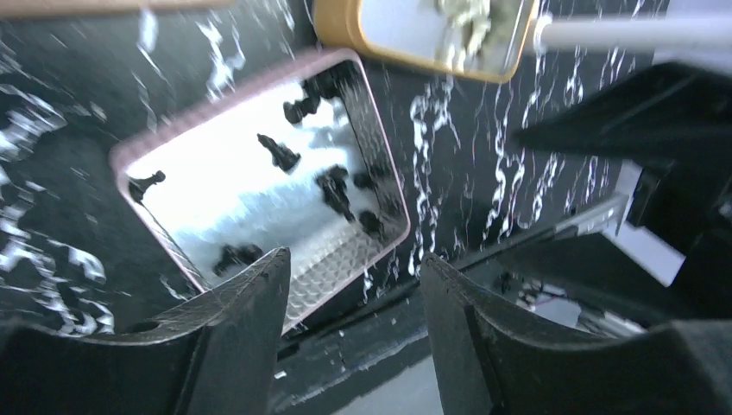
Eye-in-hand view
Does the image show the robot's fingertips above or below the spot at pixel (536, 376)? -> above
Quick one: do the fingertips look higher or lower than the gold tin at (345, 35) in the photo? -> lower
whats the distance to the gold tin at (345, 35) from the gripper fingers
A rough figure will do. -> 17 centimeters
